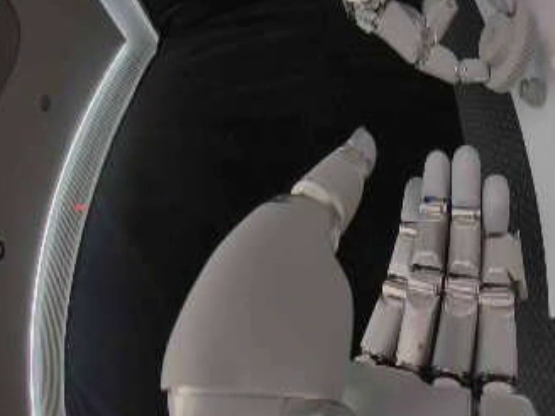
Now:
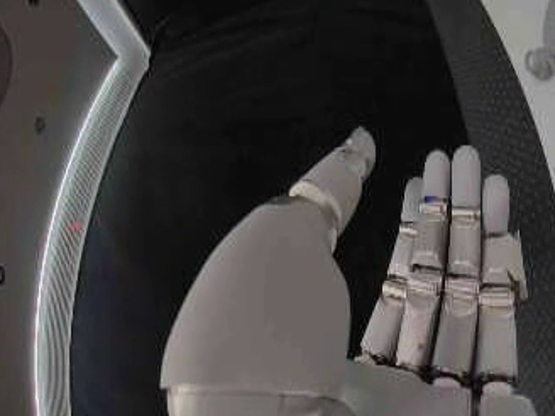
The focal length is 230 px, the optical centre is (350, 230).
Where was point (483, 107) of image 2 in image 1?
[479, 124]
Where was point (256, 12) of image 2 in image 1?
[266, 6]
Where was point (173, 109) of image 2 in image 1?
[179, 96]
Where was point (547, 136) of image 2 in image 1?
[535, 159]
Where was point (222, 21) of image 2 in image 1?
[232, 12]
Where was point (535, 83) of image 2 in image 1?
[527, 109]
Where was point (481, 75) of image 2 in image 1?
[480, 93]
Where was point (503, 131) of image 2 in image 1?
[496, 149]
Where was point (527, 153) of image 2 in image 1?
[516, 172]
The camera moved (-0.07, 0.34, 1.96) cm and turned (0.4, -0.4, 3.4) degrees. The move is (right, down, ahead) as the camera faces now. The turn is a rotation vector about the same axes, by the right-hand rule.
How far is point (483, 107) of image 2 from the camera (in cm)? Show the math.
Same point in image 1: (479, 124)
Lens distortion: too large to triangulate
Estimated depth ≈ 26.8 cm
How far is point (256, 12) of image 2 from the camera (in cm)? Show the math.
Same point in image 1: (266, 6)
Lens distortion: too large to triangulate
Estimated depth ≈ 108.1 cm
